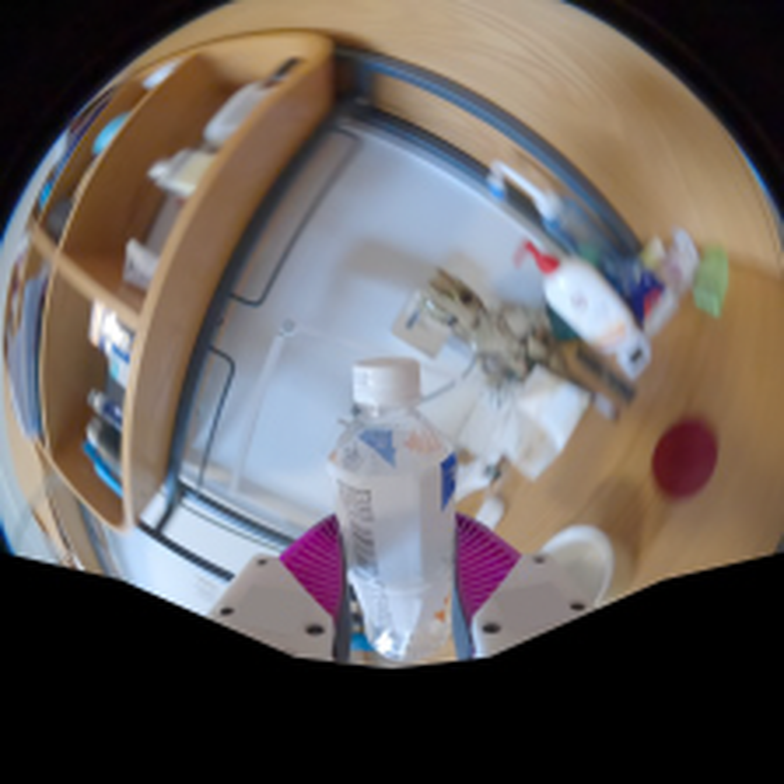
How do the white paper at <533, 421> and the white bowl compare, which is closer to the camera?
the white bowl
